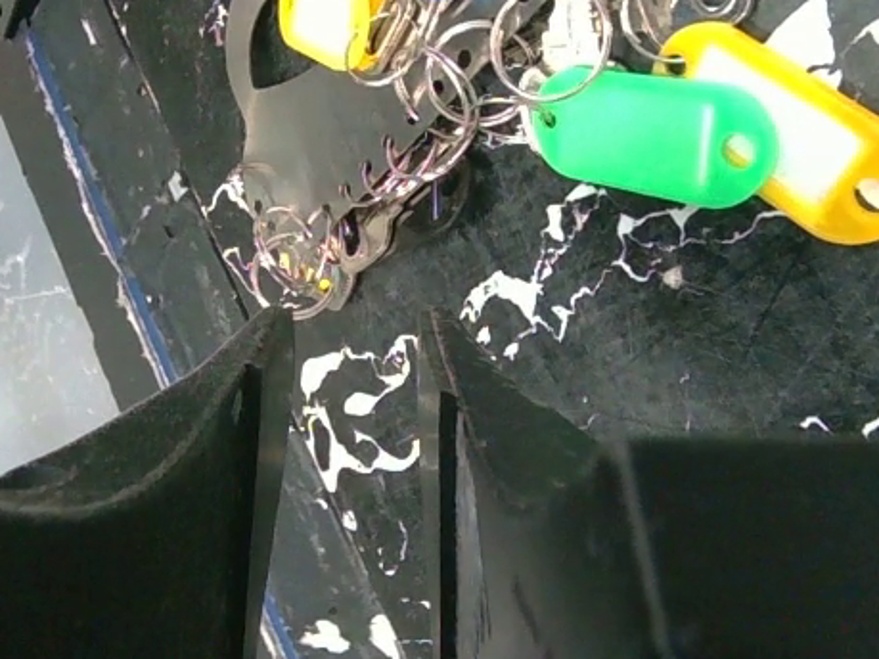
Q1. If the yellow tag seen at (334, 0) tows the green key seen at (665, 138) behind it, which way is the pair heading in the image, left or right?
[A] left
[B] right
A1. [A]

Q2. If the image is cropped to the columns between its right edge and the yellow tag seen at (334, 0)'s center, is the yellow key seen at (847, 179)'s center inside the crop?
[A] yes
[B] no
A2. [A]

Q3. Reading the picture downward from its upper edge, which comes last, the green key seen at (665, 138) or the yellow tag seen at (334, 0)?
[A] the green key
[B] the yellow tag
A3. [A]

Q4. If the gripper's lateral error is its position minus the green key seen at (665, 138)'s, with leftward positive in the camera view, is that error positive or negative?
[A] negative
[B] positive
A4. [B]

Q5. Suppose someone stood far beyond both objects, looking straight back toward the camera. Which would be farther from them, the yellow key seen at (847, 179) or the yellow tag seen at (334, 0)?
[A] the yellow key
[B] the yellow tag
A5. [A]

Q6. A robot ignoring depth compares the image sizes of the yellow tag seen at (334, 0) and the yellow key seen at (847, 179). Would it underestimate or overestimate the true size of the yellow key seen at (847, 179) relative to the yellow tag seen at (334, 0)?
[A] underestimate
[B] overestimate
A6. [B]

